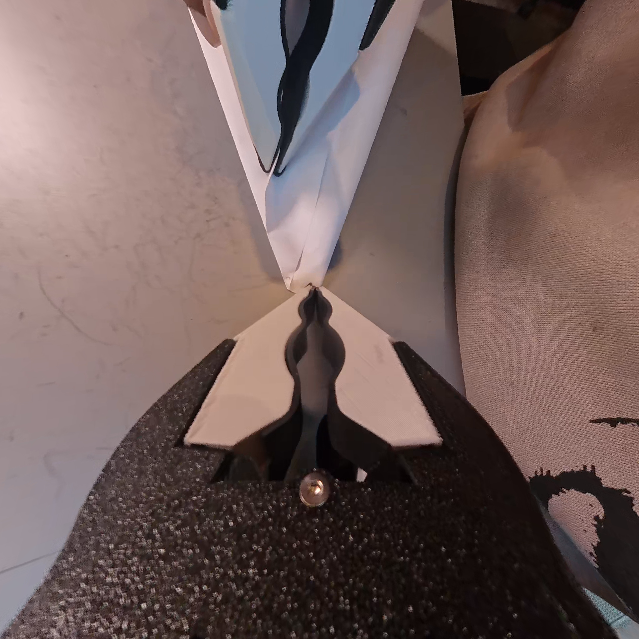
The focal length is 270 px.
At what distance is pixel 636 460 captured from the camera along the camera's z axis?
10.2 cm

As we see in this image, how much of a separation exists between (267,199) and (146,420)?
12.8cm

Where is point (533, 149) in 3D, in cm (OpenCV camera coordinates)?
(11.8, -9.4, 14.8)

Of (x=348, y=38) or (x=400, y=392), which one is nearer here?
(x=400, y=392)

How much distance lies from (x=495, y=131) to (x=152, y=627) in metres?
0.247

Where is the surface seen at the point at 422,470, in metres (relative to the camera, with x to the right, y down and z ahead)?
(0.023, 0.033, 0.059)

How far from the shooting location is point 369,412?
2.82 inches

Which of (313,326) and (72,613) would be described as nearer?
(72,613)

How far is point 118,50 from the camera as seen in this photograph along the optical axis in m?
0.144

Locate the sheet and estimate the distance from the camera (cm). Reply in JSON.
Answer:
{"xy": [311, 224], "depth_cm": 15.7}

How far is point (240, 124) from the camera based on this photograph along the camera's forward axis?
15.5 cm

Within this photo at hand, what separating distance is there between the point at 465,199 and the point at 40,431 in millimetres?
255

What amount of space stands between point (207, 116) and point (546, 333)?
0.694 ft

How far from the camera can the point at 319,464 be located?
0.472 ft

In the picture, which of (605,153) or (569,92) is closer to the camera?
(605,153)

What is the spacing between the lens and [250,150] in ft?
0.508

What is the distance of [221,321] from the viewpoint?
0.141m

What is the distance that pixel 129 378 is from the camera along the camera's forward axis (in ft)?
0.423
